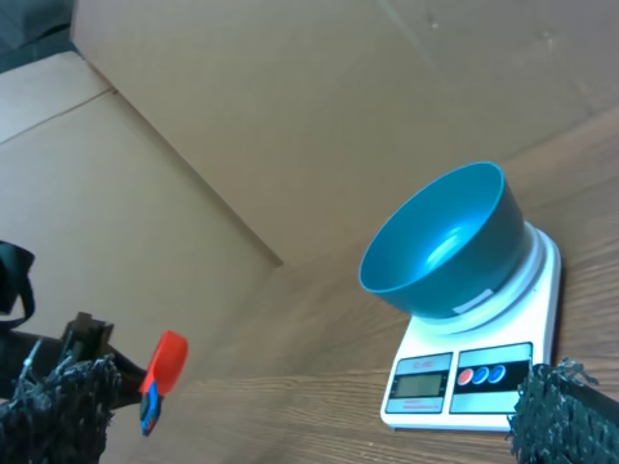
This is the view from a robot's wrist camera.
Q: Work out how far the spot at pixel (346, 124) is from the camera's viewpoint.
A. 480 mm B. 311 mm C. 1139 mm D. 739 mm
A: D. 739 mm
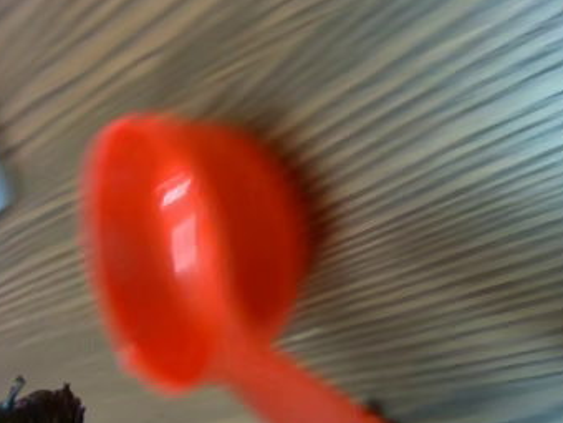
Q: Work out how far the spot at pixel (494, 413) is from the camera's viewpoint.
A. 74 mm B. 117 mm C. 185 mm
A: B. 117 mm
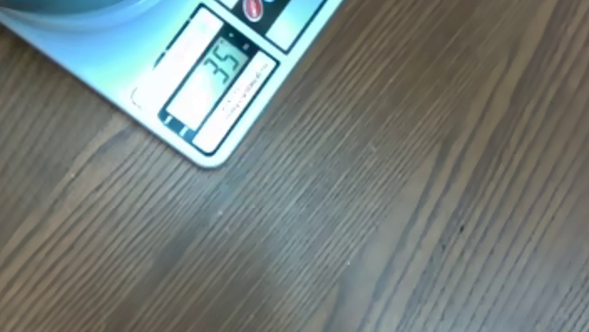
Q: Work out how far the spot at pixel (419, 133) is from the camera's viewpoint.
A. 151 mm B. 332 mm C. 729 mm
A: B. 332 mm
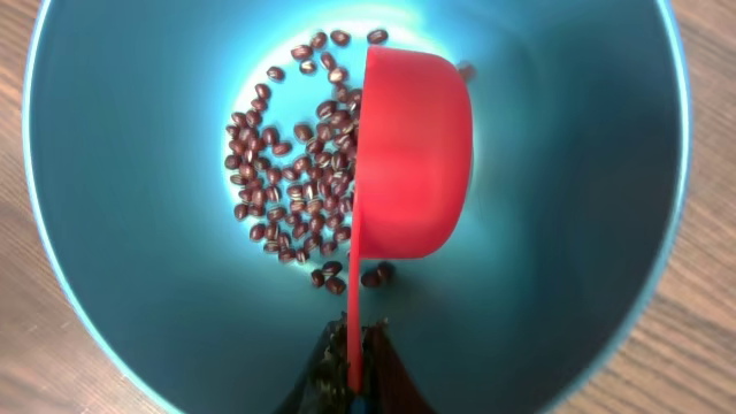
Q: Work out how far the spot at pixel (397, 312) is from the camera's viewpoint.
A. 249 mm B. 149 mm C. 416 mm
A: B. 149 mm
